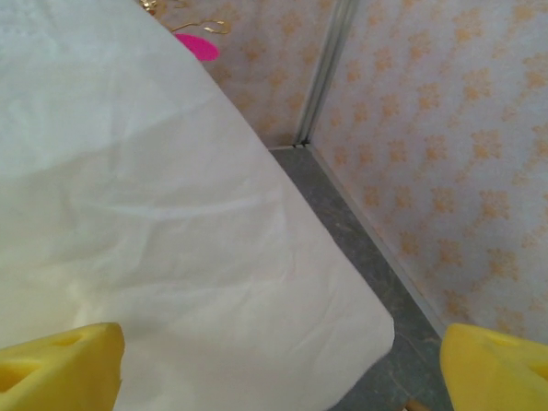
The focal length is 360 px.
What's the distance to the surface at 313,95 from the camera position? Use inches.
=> 35.6in
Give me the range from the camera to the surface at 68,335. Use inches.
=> 3.2in
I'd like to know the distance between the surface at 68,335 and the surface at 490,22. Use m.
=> 0.640m
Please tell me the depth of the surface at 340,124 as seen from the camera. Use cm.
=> 87.2cm
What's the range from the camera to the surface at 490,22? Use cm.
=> 51.6cm
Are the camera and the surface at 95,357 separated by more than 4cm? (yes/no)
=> Yes
